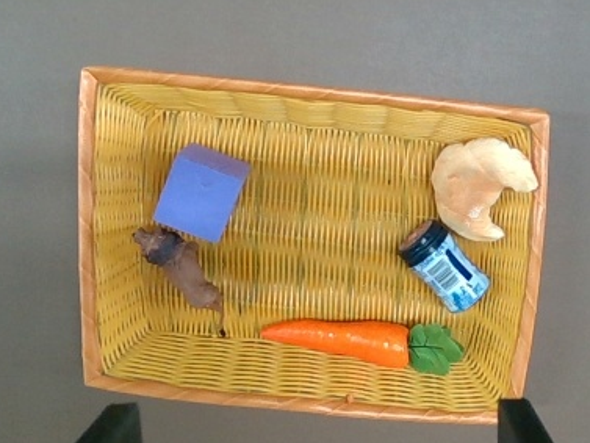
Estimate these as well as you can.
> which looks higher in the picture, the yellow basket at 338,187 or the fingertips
the yellow basket at 338,187
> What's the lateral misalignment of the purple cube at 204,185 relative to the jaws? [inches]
4.6 inches to the left
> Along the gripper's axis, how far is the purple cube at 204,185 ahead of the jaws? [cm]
35.0 centimeters
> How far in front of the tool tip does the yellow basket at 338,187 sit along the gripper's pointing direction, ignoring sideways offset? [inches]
16.3 inches
